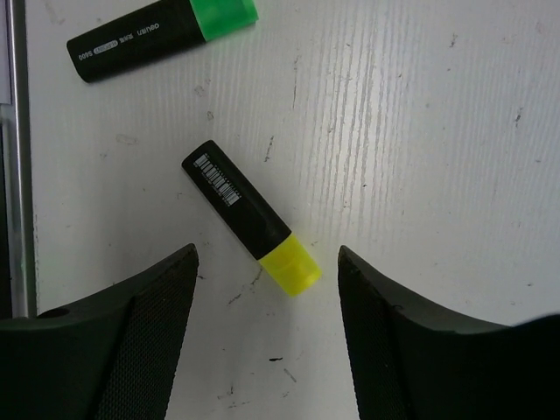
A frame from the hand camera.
Tip to tip, the yellow highlighter measures about ten centimetres.
In this image, the depth of the yellow highlighter is roughly twenty centimetres.
